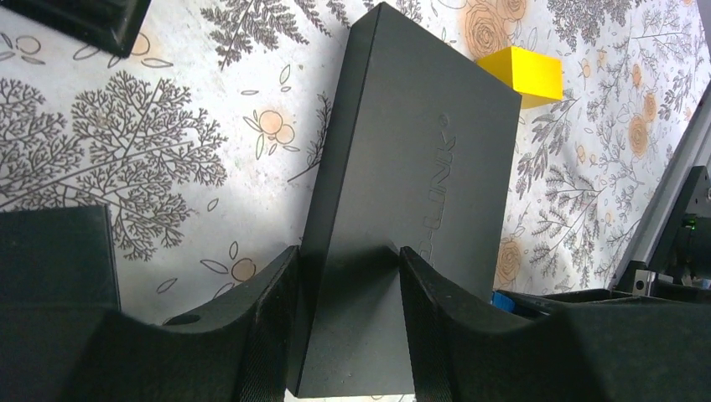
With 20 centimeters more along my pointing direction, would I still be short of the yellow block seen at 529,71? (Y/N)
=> N
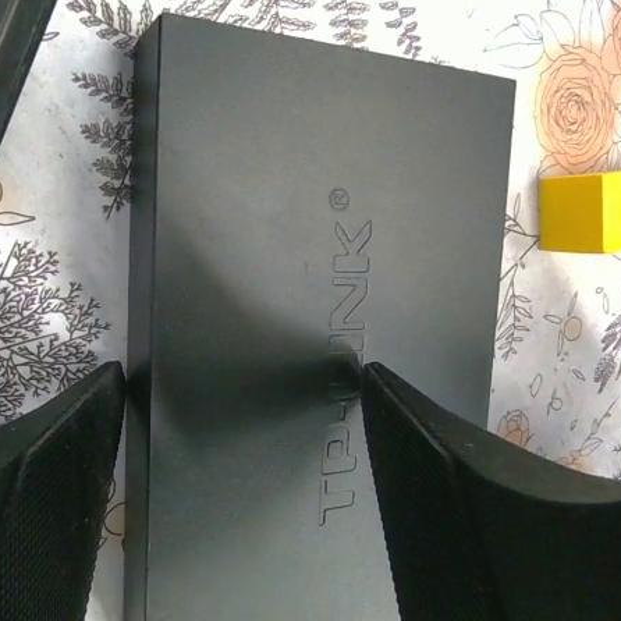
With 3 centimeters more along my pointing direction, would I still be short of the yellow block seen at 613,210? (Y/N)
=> Y
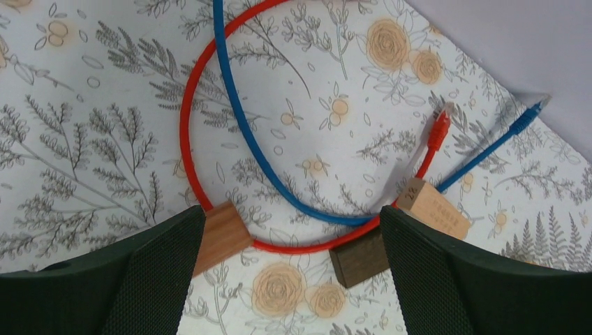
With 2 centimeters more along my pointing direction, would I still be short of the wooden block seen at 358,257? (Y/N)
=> N
